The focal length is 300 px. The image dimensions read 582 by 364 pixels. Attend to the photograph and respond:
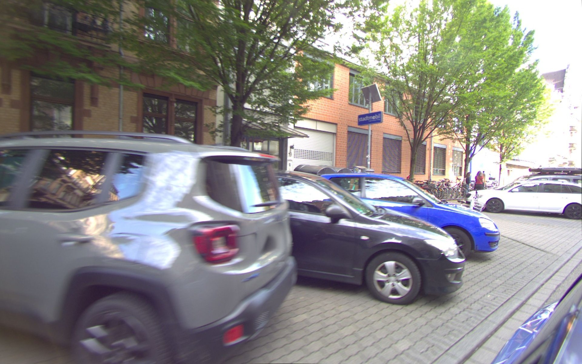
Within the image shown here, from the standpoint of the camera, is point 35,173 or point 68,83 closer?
point 35,173

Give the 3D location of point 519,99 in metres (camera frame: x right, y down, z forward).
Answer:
(14.69, -4.80, 19.02)

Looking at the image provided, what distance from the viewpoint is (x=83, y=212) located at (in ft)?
6.42

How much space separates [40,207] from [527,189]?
1604 centimetres

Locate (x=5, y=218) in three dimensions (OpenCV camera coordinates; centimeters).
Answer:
(-195, 27, 209)

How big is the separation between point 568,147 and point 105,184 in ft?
253

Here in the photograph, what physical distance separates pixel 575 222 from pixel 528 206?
200 cm

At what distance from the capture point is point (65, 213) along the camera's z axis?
200 cm

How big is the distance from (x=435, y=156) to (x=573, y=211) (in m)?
12.5

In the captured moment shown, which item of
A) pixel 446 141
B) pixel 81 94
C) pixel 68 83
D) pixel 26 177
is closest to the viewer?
pixel 26 177

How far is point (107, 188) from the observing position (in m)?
1.94

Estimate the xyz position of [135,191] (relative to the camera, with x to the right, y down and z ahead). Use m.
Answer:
(-0.96, 0.08, 1.90)

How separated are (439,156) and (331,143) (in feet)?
43.0

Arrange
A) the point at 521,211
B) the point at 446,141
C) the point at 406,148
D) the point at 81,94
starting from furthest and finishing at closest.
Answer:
the point at 446,141 → the point at 406,148 → the point at 521,211 → the point at 81,94

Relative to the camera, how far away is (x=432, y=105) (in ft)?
50.8

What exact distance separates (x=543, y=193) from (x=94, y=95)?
1711 cm

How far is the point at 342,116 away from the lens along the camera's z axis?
16939 mm

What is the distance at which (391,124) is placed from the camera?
65.8 ft

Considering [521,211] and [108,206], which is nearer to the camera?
[108,206]

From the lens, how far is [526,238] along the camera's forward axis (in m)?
7.42

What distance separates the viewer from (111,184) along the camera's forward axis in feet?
6.46

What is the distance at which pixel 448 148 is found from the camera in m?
25.7

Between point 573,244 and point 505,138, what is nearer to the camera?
point 573,244
